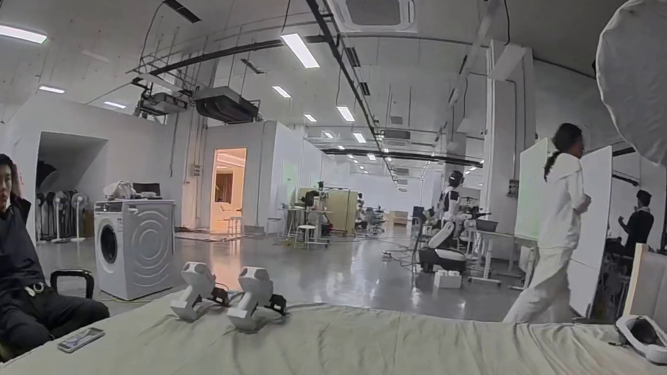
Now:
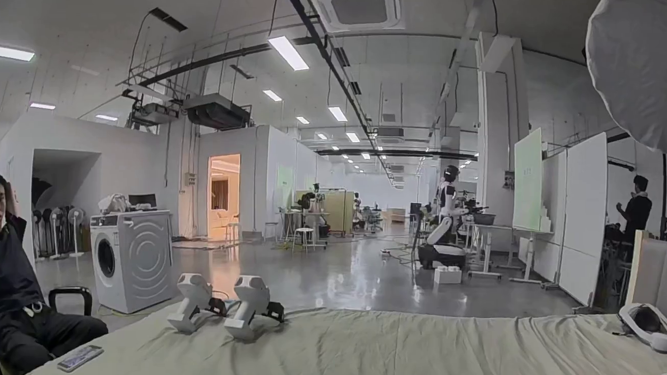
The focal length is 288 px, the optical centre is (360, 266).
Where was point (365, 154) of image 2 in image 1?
[371, 155]
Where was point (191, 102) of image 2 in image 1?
[201, 94]
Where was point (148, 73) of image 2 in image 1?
[159, 63]
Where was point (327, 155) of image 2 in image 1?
[332, 154]
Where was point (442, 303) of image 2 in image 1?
[440, 306]
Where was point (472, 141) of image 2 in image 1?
[478, 147]
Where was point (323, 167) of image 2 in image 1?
[328, 166]
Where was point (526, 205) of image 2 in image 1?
[529, 214]
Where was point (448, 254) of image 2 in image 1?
[448, 258]
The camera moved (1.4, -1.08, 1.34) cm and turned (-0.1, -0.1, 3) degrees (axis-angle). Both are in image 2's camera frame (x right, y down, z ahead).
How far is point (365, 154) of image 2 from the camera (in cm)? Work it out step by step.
In image 1: (371, 155)
Lens distortion: small
With the camera's turn undone = (371, 155) rotated by (0.1, 0.1, -3) degrees = (366, 154)
Shift in x = 366 - 365 = 1 px, too small to triangulate
Depth by eye ≈ 712.7 cm
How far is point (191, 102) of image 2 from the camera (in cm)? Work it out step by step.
In image 1: (201, 94)
Lens distortion: too large to triangulate
Depth by eye ≈ 505.2 cm
